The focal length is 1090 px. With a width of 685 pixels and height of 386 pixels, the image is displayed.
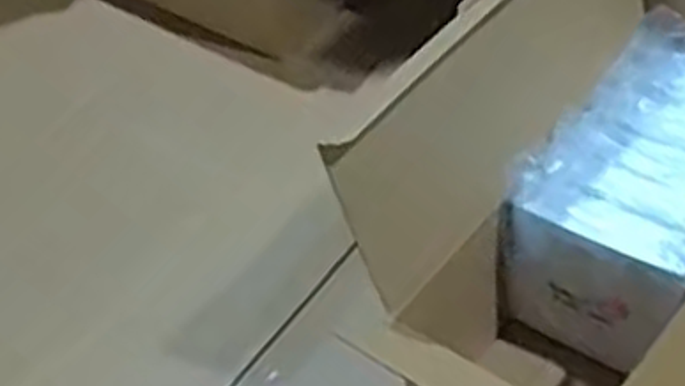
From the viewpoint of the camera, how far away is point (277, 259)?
58.4 centimetres

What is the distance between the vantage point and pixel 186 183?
65.1cm

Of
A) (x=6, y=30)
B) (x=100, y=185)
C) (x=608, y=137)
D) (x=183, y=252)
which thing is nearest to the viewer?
(x=608, y=137)

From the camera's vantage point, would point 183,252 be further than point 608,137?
Yes

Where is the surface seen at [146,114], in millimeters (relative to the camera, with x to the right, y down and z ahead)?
(-123, -50, 702)

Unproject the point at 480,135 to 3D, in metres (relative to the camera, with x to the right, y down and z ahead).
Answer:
(0.059, -0.024, 0.461)

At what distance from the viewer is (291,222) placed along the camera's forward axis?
60.2cm

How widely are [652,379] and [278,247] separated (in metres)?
0.21

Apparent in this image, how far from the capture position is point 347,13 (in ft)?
2.36

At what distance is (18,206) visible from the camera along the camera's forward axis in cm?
67.3

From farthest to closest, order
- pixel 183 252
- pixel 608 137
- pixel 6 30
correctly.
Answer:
1. pixel 6 30
2. pixel 183 252
3. pixel 608 137

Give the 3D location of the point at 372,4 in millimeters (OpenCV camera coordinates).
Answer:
(20, -125, 721)

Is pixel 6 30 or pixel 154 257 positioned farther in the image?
pixel 6 30

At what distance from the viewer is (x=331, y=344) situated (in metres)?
0.54

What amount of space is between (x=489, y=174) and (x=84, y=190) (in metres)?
0.30

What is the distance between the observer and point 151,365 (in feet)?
1.83

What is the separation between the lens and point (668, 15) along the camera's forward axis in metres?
0.52

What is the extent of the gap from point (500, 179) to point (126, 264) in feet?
0.81

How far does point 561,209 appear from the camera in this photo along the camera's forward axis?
18.23 inches

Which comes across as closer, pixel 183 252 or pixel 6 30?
pixel 183 252

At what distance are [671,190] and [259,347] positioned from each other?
0.716ft

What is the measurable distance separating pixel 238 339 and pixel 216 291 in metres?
0.04

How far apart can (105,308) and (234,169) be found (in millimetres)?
111
